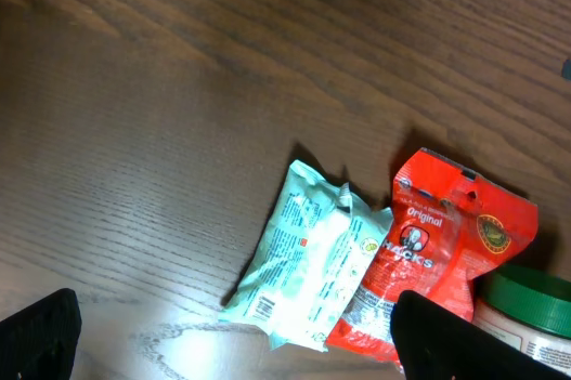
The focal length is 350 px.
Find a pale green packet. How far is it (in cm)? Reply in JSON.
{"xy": [325, 233], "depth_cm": 23.7}
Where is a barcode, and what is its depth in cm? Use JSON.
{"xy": [265, 304], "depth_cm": 25.1}
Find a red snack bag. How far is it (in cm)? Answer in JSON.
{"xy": [465, 224], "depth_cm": 23.6}
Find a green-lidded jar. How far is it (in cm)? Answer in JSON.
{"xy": [526, 311], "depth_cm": 22.7}
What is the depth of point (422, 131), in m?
0.254
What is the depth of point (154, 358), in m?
0.280
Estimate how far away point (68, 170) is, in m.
0.249
